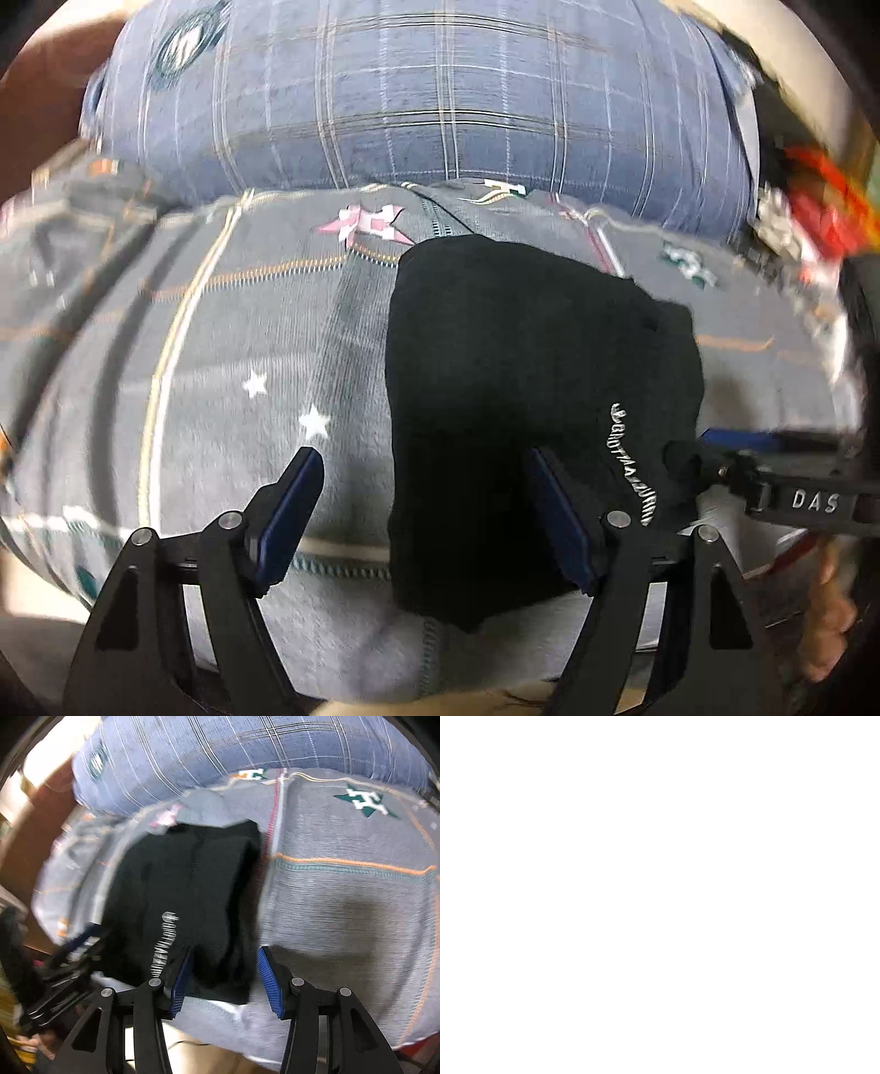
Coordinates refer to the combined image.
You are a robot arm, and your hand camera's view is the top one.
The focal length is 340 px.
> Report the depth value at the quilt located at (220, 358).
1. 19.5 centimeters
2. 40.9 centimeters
1
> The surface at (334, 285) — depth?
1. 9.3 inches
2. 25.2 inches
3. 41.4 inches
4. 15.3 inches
1
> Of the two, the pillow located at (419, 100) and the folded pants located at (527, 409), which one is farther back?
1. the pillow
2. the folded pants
1
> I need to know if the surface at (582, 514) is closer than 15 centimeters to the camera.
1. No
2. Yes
2
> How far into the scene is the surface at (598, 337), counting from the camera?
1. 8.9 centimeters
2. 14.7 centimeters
2
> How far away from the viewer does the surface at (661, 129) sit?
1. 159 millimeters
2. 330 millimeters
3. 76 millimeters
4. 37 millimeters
2
